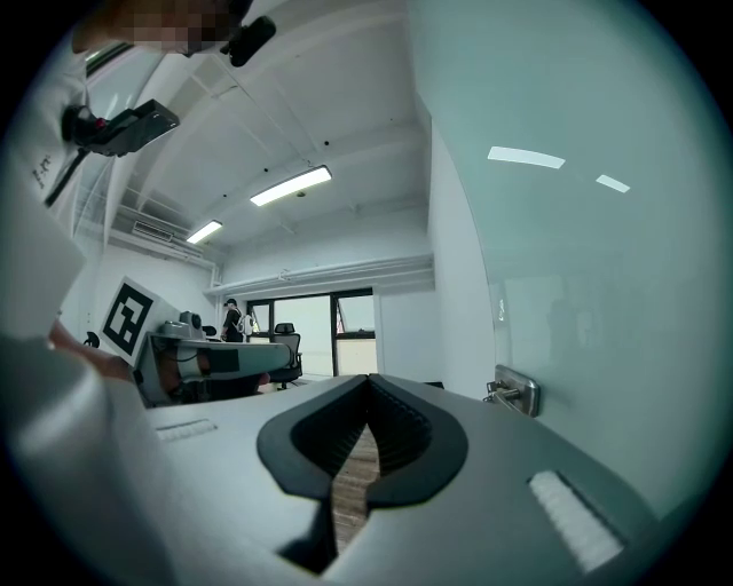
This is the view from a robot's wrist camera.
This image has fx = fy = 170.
* **the spot at 368,353 to the spot at 283,259 straight line (metres):** 2.49
* **viewer distance to the spot at 277,380 (metres):** 2.09
* **the spot at 426,204 camera range (metres):** 2.78
* **straight-line distance the spot at 277,380 to the spot at 297,213 (metres):** 2.91
* **the spot at 297,213 distance from lens (metres):** 3.04
* **the spot at 283,259 depth (metres):** 3.30
